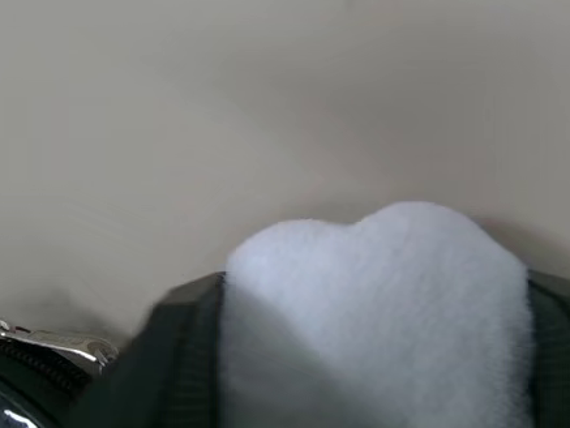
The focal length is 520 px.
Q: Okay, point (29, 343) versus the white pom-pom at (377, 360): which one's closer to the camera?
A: the white pom-pom at (377, 360)
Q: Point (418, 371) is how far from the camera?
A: 76 millimeters
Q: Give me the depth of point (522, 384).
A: 76 millimeters
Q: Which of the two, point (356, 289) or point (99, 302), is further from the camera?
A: point (99, 302)
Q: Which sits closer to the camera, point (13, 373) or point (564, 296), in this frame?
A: point (564, 296)
